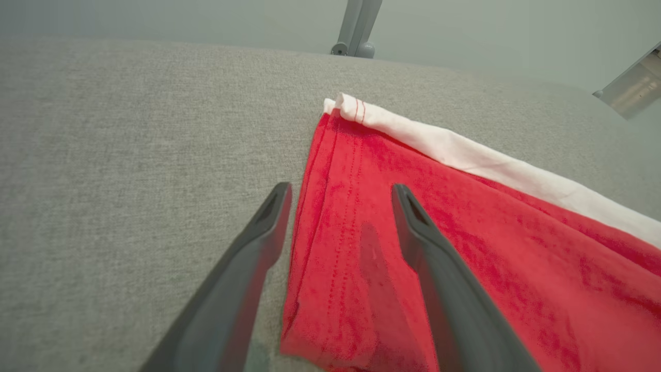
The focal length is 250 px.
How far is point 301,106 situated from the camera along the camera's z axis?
0.609ft

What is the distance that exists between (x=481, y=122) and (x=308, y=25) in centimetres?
39.6

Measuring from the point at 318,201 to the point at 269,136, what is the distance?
57mm

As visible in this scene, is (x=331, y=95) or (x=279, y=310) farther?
(x=331, y=95)

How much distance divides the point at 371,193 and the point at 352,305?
62 millimetres

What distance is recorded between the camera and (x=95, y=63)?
0.168 m

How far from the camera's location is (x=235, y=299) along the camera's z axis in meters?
0.061

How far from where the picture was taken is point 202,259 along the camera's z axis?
0.109 m

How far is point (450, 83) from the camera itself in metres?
0.280

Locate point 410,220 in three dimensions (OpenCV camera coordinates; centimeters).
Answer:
(2.7, 1.5, 8.6)

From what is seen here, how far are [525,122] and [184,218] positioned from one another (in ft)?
1.052

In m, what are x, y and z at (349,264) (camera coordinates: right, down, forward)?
(0.009, 0.039, 0.115)

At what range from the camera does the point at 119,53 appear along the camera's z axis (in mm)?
181

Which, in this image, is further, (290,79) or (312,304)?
(290,79)

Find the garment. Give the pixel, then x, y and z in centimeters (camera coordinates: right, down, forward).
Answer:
(361, 248), at (1.5, 3.4, 12.1)

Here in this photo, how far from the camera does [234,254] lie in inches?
2.78

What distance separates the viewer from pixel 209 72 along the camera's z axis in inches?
7.38

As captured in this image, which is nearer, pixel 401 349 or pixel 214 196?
pixel 401 349
